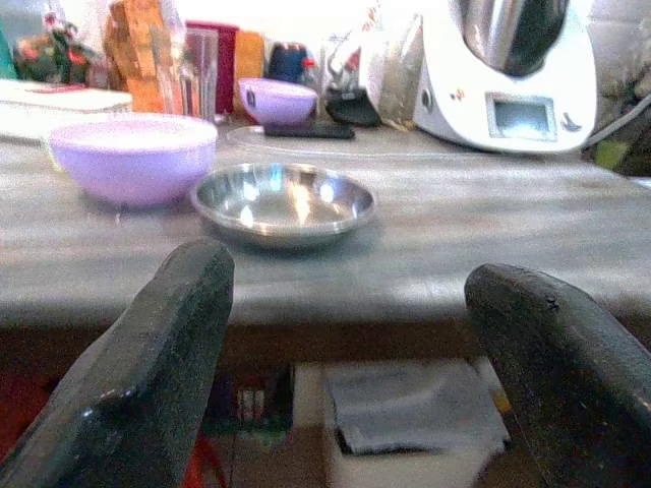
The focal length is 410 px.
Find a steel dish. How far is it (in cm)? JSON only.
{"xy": [283, 199], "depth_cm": 37.9}
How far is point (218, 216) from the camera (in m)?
0.303
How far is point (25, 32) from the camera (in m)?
0.663
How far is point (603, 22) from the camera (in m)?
0.884
